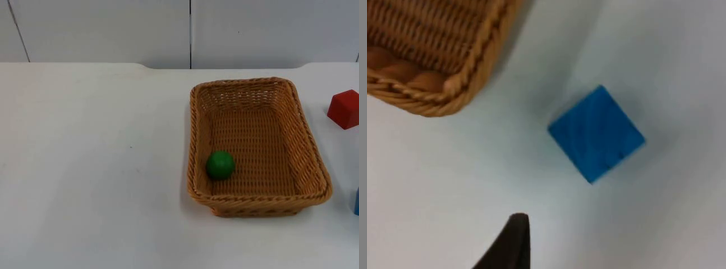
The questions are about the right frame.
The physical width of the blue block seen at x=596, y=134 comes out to 49 millimetres.
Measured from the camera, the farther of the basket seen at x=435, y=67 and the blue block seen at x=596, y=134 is the basket.
